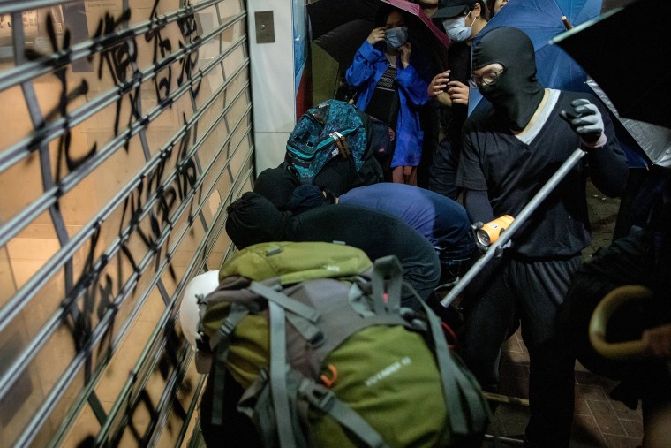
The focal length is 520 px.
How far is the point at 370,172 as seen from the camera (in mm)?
4074

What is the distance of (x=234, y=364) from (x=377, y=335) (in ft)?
1.78

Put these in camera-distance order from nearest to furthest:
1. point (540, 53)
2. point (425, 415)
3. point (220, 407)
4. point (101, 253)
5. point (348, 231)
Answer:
point (425, 415) → point (220, 407) → point (101, 253) → point (348, 231) → point (540, 53)

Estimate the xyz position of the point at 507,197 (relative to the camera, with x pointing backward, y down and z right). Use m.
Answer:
(-2.95, -0.15, 0.98)

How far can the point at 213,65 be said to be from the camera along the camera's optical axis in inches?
142

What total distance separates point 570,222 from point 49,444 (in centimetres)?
263

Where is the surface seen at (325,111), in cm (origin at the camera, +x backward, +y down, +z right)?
(-400, -87, -8)

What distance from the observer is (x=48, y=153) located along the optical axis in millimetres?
1759

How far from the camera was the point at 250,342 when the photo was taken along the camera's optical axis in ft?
5.64

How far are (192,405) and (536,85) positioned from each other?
2725mm

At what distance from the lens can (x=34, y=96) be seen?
5.58 feet

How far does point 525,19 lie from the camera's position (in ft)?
10.6

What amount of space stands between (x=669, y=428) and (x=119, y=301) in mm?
2120

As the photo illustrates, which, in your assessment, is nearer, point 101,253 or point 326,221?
point 101,253

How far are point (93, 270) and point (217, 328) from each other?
2.02 ft

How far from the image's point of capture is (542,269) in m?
2.82

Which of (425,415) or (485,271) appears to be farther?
(485,271)

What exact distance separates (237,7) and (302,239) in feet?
8.37

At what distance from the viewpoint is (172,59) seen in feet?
9.13

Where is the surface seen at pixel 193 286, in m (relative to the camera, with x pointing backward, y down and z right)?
(-2.50, 0.30, -0.69)

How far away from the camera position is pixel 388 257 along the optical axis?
1.68 metres

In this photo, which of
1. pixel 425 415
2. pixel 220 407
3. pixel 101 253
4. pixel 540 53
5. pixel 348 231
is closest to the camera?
pixel 425 415

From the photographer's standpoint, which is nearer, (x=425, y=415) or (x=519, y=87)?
(x=425, y=415)
